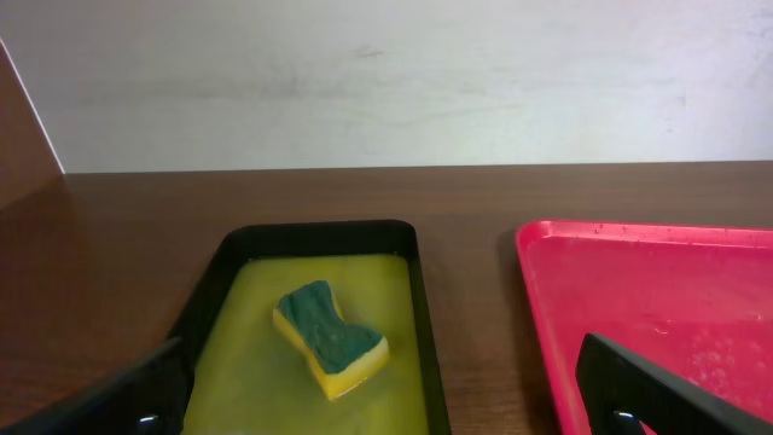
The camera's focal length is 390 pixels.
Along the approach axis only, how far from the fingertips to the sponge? 13.4 cm
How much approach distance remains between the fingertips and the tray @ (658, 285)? 22.9 cm
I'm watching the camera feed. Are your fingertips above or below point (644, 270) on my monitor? below
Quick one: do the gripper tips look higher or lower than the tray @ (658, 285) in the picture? lower
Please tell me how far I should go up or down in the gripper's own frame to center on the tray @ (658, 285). 14.4 cm down
